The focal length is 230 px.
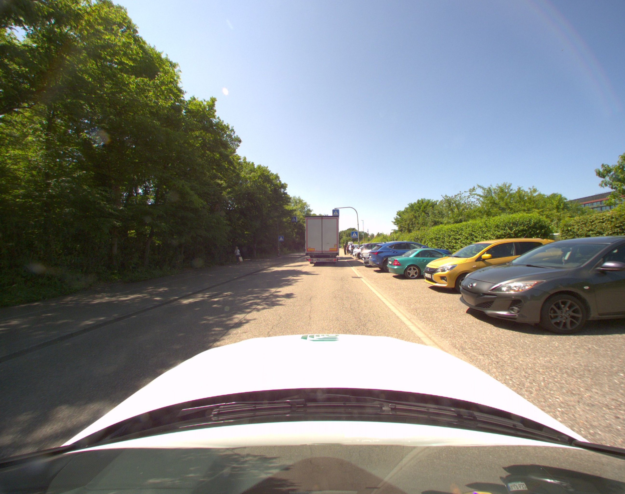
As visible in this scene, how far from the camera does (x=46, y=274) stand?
861cm

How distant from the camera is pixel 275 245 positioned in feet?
134

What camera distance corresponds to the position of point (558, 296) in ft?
12.2

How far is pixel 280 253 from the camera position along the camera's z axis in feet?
129

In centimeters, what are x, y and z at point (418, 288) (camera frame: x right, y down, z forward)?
(340, 142, 780)

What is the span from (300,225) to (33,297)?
56.9m

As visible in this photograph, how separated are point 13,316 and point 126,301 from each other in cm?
210

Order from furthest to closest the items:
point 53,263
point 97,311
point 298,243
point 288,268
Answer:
point 298,243 > point 288,268 > point 53,263 > point 97,311

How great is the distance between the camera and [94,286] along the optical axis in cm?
951

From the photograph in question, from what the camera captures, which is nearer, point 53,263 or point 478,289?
point 478,289

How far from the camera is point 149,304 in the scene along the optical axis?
663 cm

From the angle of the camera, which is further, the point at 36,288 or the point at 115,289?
the point at 115,289

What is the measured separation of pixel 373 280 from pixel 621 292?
7023 mm

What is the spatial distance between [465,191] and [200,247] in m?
33.5

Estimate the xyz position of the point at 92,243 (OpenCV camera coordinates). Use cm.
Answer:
(-1003, -10, 1047)

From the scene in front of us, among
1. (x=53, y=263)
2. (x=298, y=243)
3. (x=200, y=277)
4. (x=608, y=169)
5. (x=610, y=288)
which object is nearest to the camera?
(x=610, y=288)

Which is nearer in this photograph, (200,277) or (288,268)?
(200,277)

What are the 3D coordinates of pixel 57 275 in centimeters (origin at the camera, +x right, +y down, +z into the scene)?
(-986, 111, 889)

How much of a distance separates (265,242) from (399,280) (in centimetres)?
3073

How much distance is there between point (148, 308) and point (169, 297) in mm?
1177

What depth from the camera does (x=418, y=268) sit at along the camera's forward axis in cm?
1009

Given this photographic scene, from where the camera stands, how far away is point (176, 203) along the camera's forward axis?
1553 centimetres

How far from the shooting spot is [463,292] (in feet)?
15.0
